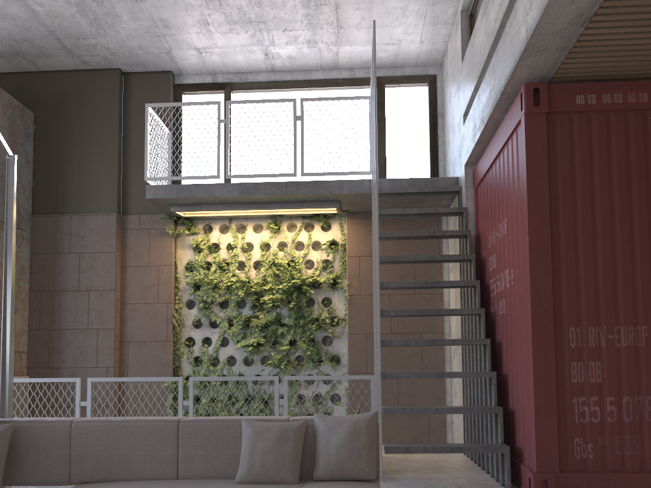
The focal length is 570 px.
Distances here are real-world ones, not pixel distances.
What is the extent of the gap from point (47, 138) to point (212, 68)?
2.41 m

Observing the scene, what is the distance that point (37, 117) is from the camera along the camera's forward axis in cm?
802

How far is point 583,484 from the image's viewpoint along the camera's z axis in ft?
12.6

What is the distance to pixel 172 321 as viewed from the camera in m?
7.43

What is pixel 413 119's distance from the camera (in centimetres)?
798

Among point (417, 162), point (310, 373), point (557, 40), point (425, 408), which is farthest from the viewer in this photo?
point (417, 162)

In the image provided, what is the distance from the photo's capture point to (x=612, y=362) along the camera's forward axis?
4.05 meters

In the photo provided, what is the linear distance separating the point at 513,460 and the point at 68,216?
20.5ft

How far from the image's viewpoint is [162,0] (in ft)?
22.1

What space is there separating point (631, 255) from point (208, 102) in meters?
4.95

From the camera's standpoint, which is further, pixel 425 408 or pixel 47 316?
pixel 47 316

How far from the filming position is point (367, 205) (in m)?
7.22

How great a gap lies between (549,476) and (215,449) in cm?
240

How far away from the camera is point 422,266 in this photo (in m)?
7.34

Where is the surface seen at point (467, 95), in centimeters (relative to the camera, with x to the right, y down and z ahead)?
(148, -153, 626)

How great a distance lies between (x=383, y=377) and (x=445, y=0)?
4359 mm

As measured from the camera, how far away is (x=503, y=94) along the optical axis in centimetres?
479

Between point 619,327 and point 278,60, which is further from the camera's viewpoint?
point 278,60

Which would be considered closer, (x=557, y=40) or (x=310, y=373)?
(x=557, y=40)

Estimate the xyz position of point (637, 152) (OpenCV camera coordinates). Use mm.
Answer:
(2313, -670, 4368)

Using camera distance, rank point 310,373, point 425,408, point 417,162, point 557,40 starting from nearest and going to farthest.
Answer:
point 557,40 → point 425,408 → point 310,373 → point 417,162

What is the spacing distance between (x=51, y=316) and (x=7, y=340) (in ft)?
11.2

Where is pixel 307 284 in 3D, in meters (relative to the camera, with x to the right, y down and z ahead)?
(-0.24, 0.54, 7.50)
